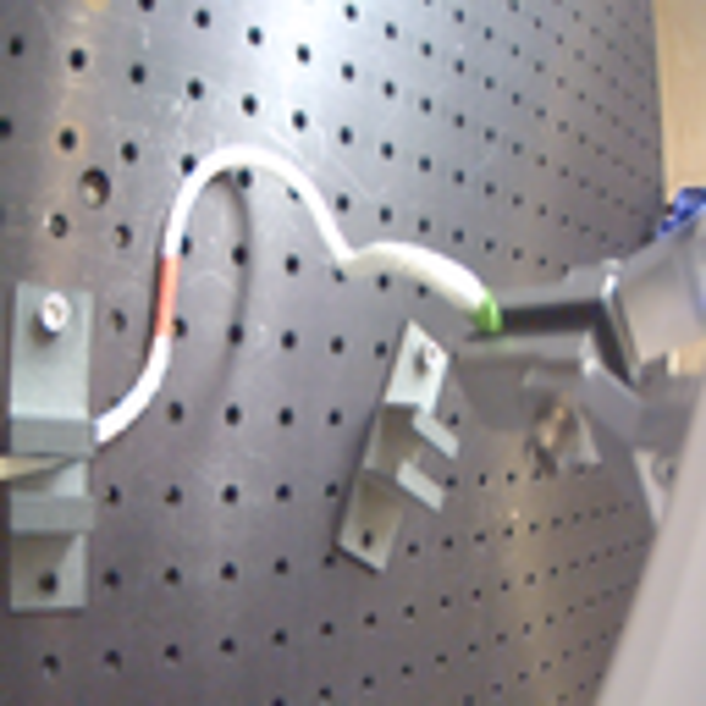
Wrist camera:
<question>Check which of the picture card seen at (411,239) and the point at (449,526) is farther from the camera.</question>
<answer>There isn't a picture card in this view.</answer>
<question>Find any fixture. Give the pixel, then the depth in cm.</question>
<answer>(410,438), 25.7 centimetres</answer>
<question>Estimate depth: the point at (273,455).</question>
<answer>The camera is 24.3 centimetres from the point at (273,455).</answer>
